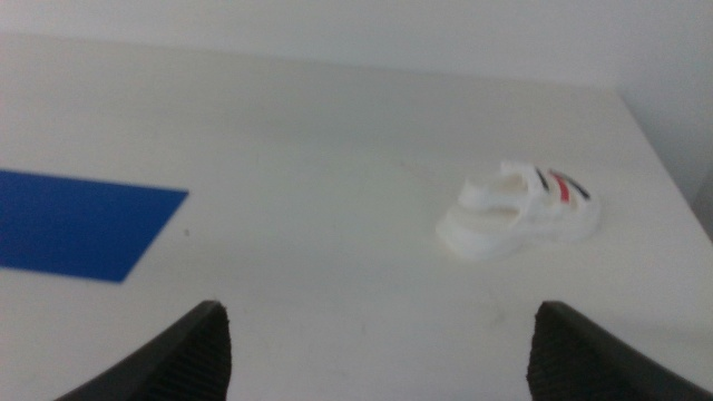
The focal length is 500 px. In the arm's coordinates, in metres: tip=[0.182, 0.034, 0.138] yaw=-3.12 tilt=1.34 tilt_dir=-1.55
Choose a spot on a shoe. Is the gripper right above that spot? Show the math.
Shoe: pixel (520, 214)
Going straight down, the gripper lands: below the picture
Error right in the picture: about 0.103 m
Error up in the picture: about 0.195 m
Picture right, in the arm's axes = (cos(yaw), sin(yaw)) = (cos(-3.12), sin(-3.12)) = (-1.000, -0.022)
Picture up, in the arm's axes = (-sin(yaw), cos(yaw)) = (0.022, -1.000)
Move = error right * picture right + error up * picture up = 0.103 * (-1.000, -0.022) + 0.195 * (0.022, -1.000) = (-0.099, -0.197) m
Goal = tip + move = (0.182, 0.034) + (-0.099, -0.197) = (0.083, -0.163) m
Distance to move = sqrt((-0.099)^2 + (-0.197)^2) = 0.220 m
Lined up (within 0.02 m)? 0.220 >= 0.02, so no
